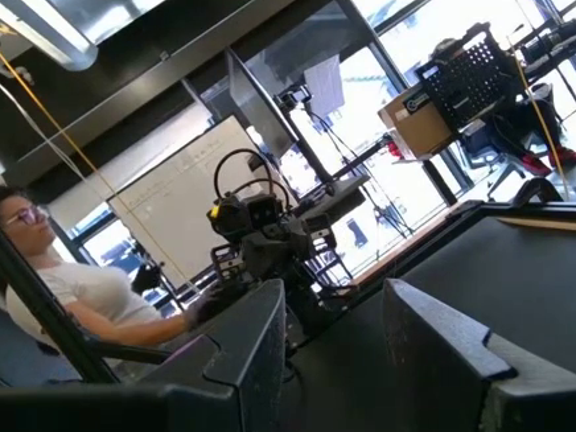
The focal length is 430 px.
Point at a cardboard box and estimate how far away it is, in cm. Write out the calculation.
Position in the image: (410, 115)
Edges: (396, 97), (435, 154)
Apparent span = √((435 - 396)² + (154 - 97)²) = 69 px
Actual span ≈ 38.4 cm
Distance = focal length × actual span / apparent span = 430 × 38.4 / 69 = 239.3 cm
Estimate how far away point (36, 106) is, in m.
3.44
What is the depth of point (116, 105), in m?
3.50
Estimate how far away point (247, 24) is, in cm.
358.1
